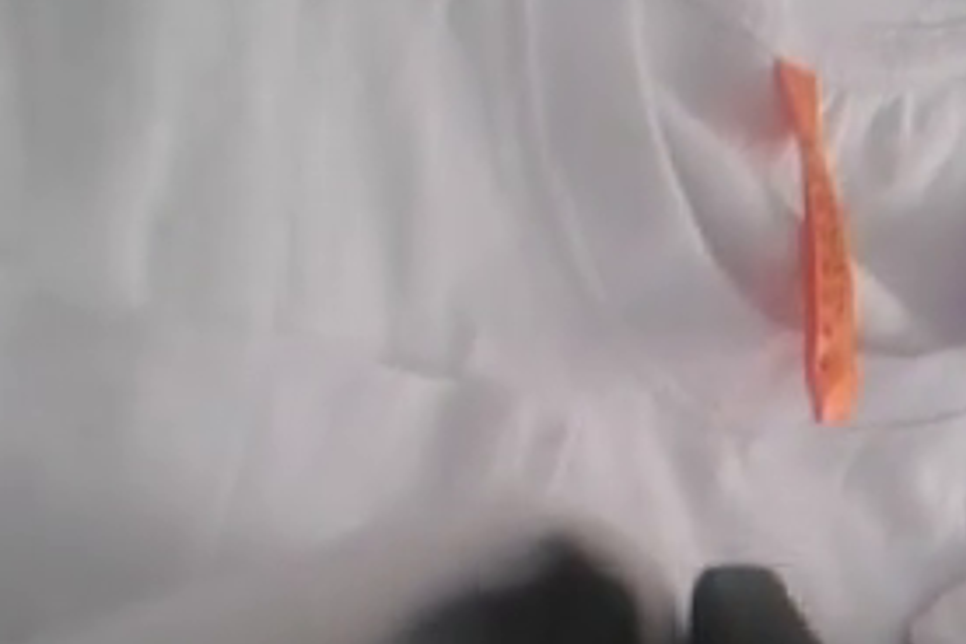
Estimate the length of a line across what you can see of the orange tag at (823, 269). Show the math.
Actual span ≈ 5.5 cm
Edges: (805, 72), (838, 421)
Apparent span = sqrt((838 - 805)^2 + (421 - 72)^2) = 351 px
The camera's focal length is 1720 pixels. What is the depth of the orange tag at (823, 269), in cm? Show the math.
Depth = focal length * actual span / apparent span = 1720 * 5.5 / 351 = 27.0 cm
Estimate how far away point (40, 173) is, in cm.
16.3
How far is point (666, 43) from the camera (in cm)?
24.2
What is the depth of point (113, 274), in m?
0.172
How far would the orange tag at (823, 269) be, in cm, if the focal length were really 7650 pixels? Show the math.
Depth = focal length * actual span / apparent span = 7650 * 5.5 / 351 = 119.9 cm
